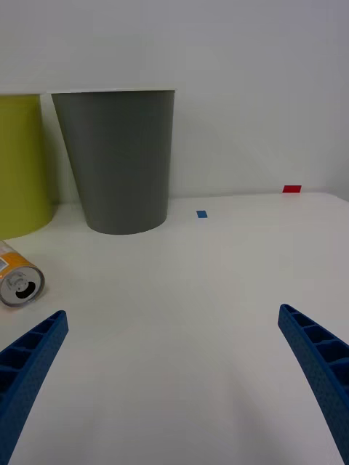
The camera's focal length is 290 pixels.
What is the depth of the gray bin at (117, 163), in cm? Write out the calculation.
Actual size: about 22.9 cm
Edges: (112, 91), (117, 235)
Size in the image = sqrt((117 - 112)^2 + (235 - 91)^2) = 144 px
Depth = focal length * actual size / size in the image = 290 * 22.9 / 144 = 46.1 cm
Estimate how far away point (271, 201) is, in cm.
63.7
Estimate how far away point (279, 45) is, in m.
0.536
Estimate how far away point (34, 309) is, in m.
0.329
